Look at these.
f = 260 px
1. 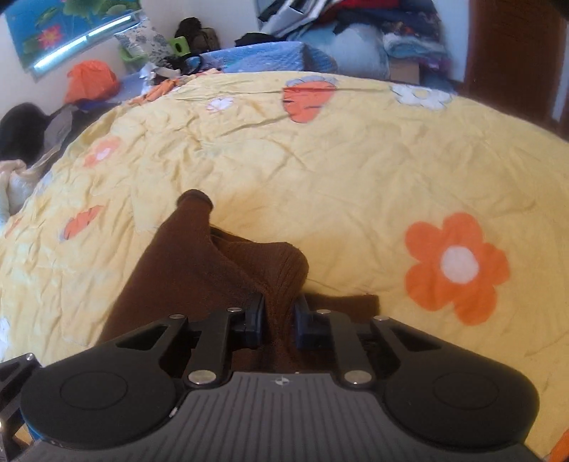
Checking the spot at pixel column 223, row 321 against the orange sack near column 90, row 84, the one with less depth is the spot at pixel column 223, row 321.
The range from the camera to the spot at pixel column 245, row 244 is 6.7 inches.
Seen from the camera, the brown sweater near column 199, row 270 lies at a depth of 6.3 inches.
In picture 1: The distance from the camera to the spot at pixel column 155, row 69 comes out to 23.7 inches.
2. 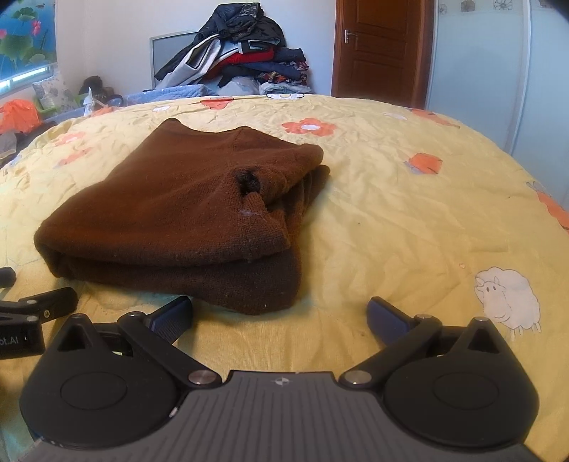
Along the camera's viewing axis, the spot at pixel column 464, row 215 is 8.7 inches out.
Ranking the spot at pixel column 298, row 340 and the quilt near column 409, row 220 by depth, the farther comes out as the quilt near column 409, row 220.
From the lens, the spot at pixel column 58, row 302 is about 4.8 inches away.
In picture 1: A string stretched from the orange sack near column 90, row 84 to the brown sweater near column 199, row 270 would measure 56.7 inches.
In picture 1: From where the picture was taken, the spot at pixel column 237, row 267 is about 6.3 inches away.
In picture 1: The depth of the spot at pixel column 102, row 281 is 8.6 inches.
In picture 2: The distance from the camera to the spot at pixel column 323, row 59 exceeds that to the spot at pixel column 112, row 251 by 73.1 inches.
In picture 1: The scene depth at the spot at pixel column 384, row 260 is 7.3 inches.
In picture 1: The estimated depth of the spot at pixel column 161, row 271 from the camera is 6.3 inches.
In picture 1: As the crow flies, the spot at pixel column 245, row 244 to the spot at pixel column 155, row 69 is 29.6 inches.
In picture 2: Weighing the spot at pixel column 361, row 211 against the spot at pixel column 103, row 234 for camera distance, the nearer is the spot at pixel column 103, row 234.
